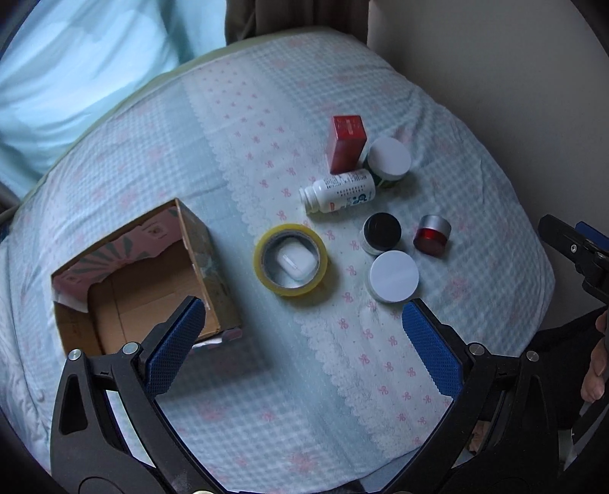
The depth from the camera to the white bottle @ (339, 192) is 32 cm.
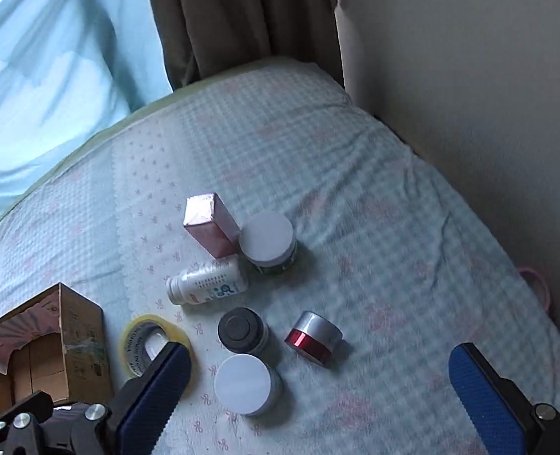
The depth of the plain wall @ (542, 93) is 29 cm.
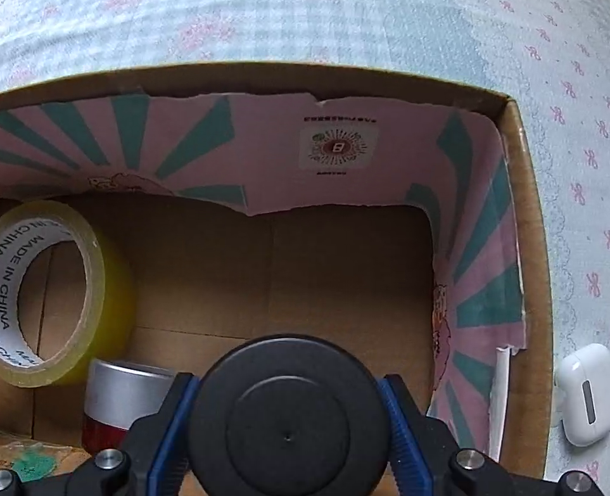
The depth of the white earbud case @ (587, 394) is 17 cm.
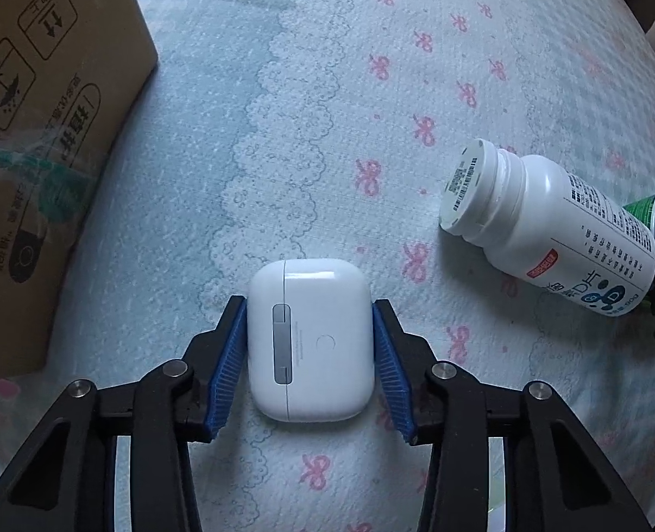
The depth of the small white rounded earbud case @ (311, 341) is 10 cm.
